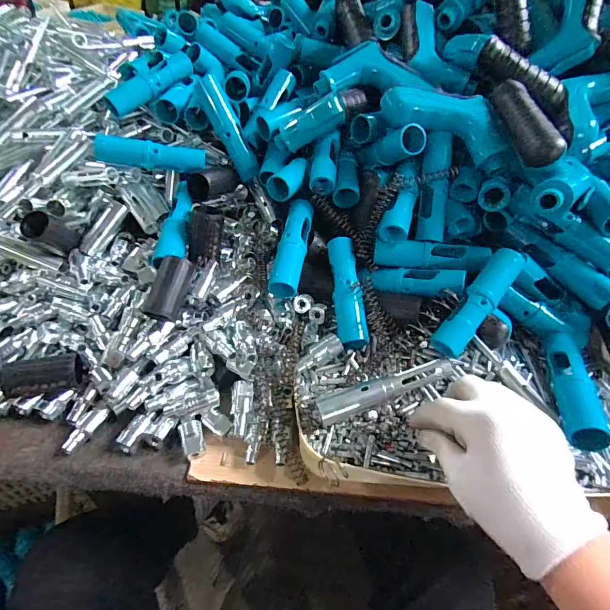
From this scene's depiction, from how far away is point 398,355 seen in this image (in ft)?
1.28

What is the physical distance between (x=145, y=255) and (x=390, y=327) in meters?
0.30

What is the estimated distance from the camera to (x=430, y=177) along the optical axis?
0.43m

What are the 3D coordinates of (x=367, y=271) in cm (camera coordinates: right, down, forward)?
(7.0, -3.8, 43.3)

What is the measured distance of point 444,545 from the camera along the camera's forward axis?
1.608 ft

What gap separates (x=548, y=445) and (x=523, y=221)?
0.852 feet

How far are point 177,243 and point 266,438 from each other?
229mm

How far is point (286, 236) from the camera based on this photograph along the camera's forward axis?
0.43 metres

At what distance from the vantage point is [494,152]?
40.5cm

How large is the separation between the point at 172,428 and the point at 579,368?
0.39 metres

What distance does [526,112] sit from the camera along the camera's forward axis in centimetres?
39.3

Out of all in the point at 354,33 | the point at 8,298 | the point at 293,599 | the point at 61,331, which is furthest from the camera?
the point at 293,599

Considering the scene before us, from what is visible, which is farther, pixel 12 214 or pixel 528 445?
pixel 12 214

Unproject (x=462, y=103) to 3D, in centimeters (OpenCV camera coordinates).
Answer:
(17.1, -22.0, 42.3)

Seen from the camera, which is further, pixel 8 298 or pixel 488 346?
pixel 8 298

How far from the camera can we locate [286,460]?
0.36 m

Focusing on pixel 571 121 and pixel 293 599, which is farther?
pixel 293 599

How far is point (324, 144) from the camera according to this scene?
45.6cm

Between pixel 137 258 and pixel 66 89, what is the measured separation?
0.29 meters

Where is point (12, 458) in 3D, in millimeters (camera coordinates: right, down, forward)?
(-281, 147, 373)

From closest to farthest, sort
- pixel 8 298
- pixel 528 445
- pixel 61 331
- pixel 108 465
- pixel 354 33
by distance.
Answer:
pixel 528 445
pixel 108 465
pixel 61 331
pixel 8 298
pixel 354 33

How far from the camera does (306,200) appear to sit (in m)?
0.46

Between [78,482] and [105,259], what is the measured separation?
25.1cm
